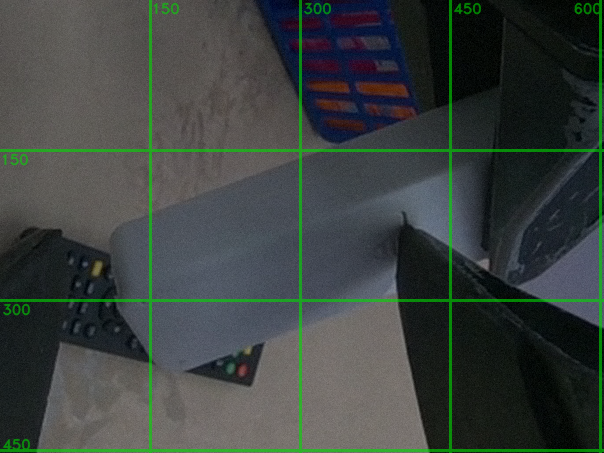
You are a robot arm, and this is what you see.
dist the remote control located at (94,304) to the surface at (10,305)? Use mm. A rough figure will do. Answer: 234 millimeters
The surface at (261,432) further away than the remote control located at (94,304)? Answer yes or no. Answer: yes
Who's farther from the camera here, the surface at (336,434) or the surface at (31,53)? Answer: the surface at (336,434)
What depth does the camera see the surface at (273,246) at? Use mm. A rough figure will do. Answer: 139 millimeters
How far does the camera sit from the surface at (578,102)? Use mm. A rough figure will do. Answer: 99 millimeters
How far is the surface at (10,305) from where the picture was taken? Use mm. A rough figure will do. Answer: 110 millimeters
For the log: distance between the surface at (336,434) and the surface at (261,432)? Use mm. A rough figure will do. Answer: 81 millimeters
